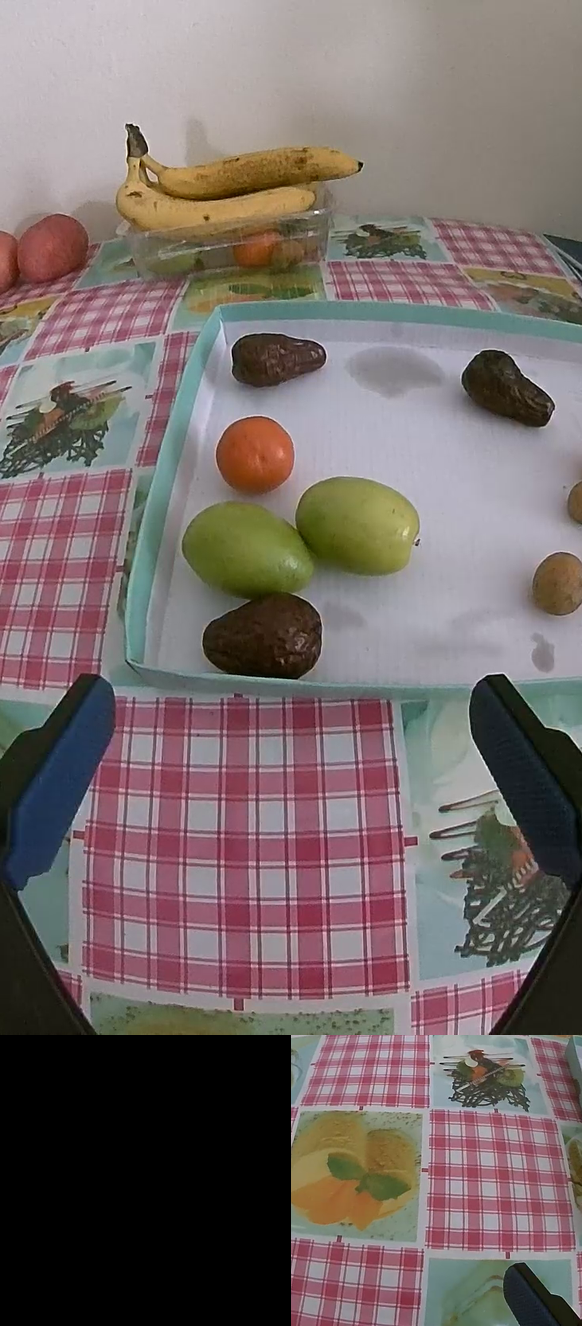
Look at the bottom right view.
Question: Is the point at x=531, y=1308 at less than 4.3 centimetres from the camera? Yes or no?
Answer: No

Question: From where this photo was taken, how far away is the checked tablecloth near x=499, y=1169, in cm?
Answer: 22.7 centimetres

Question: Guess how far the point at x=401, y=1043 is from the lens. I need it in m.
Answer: 0.283 metres

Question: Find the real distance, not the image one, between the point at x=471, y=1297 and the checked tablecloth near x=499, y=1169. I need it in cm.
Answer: 10.2 centimetres

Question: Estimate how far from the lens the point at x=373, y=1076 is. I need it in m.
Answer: 0.260 metres

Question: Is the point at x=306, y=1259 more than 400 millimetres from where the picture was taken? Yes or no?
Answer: No

